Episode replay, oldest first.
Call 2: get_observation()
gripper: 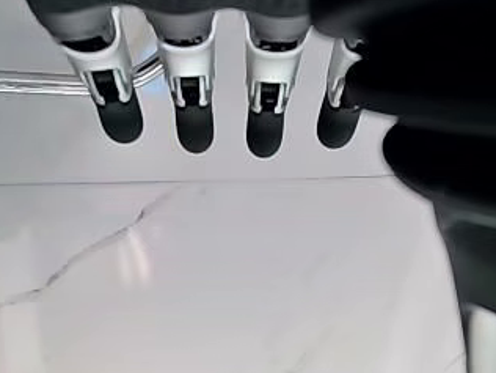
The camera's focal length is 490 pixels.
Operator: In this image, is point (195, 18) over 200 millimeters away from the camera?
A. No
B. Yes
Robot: A.
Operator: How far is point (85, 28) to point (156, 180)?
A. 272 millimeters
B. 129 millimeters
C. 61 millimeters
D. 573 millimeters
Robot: D.
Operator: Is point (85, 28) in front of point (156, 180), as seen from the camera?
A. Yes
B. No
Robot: A.
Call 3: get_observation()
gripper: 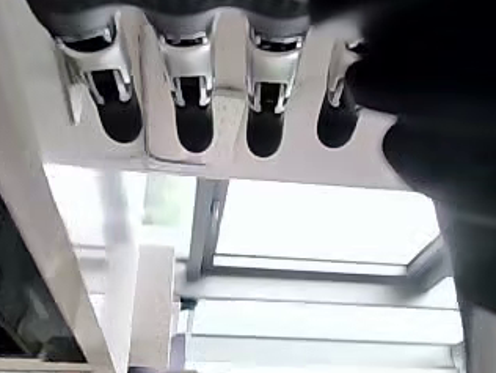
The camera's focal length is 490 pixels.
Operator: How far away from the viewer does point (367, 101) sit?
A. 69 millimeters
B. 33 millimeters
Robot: A.
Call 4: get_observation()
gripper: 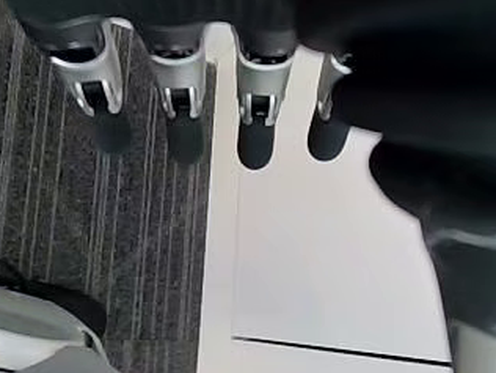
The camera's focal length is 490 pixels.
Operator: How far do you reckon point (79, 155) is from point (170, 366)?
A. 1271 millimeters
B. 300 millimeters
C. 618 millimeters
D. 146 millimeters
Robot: B.
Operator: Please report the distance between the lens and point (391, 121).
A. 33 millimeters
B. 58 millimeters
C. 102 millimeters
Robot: B.
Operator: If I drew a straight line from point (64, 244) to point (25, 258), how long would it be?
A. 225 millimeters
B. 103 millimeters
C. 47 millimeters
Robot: C.
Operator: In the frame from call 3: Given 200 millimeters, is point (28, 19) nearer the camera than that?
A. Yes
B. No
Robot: A.
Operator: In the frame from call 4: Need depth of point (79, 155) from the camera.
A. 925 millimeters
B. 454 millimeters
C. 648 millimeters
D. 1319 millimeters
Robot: C.
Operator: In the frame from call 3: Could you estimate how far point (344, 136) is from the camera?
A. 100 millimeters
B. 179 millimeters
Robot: B.
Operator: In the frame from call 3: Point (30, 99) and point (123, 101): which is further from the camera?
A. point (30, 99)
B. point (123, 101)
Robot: B.
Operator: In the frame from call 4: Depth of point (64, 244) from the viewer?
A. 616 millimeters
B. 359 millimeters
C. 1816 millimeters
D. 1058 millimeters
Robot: A.
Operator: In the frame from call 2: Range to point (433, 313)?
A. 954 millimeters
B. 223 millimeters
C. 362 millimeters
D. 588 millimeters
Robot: A.
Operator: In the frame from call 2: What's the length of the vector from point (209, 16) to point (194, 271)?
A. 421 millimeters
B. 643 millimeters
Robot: B.
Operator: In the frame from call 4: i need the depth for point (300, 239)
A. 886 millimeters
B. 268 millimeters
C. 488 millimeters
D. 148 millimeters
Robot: C.
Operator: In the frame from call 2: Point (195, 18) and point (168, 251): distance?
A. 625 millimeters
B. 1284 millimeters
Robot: A.
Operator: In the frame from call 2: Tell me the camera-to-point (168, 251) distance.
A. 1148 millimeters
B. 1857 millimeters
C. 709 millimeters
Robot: C.
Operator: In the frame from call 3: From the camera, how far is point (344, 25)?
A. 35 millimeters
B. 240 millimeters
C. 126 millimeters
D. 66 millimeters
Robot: D.
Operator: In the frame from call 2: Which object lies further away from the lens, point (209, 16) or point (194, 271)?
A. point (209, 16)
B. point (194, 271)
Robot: B.
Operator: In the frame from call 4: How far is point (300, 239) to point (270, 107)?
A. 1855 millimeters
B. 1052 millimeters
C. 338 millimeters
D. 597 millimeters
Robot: C.
